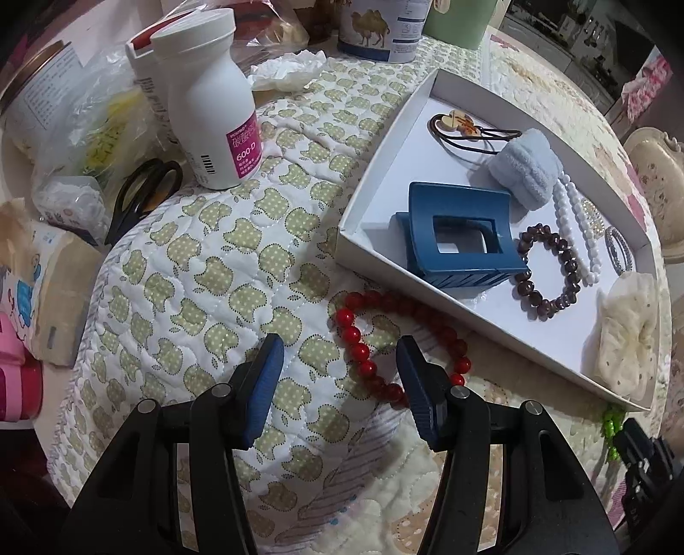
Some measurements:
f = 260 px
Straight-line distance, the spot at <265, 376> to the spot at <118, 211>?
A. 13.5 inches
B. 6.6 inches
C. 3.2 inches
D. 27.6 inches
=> B.
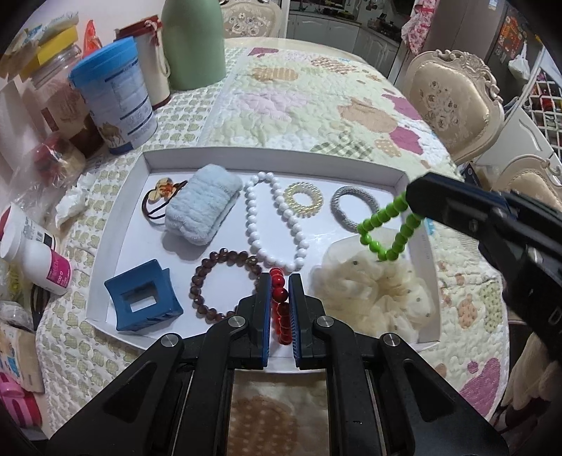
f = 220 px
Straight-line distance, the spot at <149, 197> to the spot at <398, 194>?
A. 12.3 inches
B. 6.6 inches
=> A.
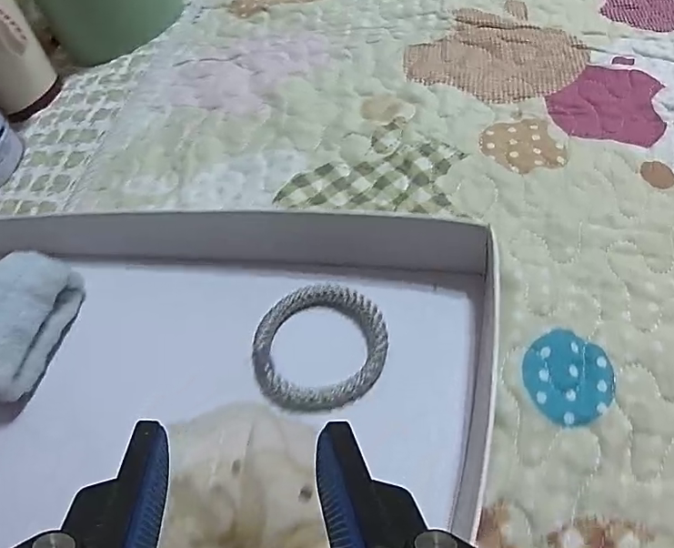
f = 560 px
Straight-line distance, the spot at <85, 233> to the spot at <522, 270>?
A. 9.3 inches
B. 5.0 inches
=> A.
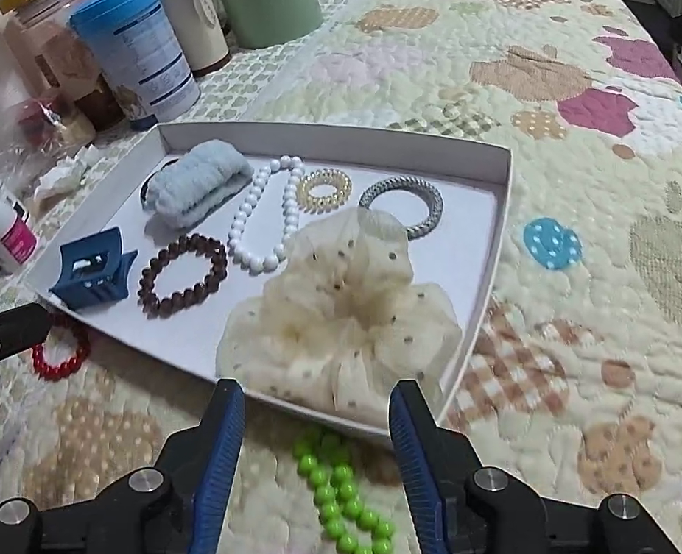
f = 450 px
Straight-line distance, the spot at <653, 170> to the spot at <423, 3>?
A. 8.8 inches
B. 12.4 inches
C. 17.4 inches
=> C.
